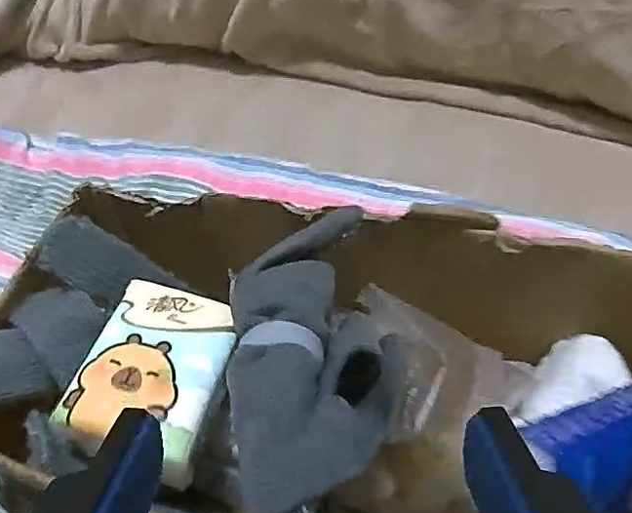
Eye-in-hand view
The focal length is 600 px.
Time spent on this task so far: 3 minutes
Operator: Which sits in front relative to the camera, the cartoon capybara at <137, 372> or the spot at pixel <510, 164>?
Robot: the cartoon capybara at <137, 372>
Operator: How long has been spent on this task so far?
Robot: 3 minutes
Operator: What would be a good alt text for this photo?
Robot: A gripper reaches over an open cardboard box holding grey fabric items, a tissue-style pack with a cartoon animal, and clear plastic.
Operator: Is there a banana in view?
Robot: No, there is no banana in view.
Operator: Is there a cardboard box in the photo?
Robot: Yes, there is.
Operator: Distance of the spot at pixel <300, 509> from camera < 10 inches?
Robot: yes
